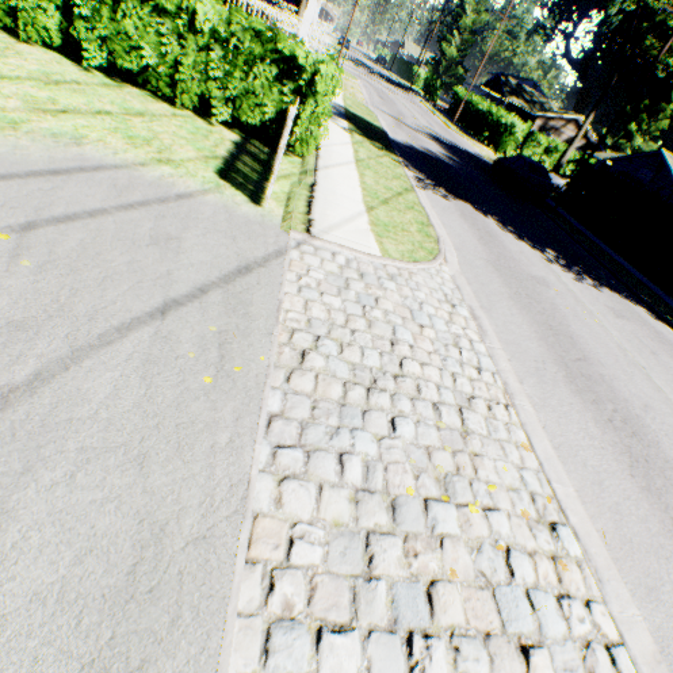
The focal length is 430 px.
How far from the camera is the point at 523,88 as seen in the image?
57.4 metres

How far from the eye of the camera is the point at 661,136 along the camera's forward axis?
6609 centimetres

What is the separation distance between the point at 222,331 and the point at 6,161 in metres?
3.66

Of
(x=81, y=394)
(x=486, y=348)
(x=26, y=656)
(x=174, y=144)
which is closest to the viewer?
(x=26, y=656)

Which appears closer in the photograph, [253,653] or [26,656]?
[26,656]

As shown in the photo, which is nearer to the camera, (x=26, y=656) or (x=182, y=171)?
(x=26, y=656)

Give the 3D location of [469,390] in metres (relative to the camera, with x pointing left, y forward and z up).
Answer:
(-1.75, 5.50, -0.71)

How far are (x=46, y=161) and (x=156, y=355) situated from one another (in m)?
3.88

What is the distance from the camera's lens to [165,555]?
2.75 meters

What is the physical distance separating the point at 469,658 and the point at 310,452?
1907mm

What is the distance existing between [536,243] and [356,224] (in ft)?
30.2

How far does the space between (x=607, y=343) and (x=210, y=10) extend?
10926 millimetres

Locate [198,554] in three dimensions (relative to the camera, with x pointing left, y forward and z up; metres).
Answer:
(0.88, 2.81, -1.41)

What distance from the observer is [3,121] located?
6.63 metres

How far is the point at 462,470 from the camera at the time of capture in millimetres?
4192

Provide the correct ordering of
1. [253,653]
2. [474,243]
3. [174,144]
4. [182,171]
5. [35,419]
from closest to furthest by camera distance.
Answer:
1. [253,653]
2. [35,419]
3. [182,171]
4. [174,144]
5. [474,243]

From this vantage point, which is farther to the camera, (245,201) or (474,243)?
(474,243)

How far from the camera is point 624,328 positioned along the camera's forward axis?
10862 mm

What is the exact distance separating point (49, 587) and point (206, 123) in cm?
1017

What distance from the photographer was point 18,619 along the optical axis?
7.47ft

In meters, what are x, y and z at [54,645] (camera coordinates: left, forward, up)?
(1.41, 2.24, -1.57)

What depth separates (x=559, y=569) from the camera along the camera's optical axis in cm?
366

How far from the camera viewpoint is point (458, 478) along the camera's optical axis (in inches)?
161
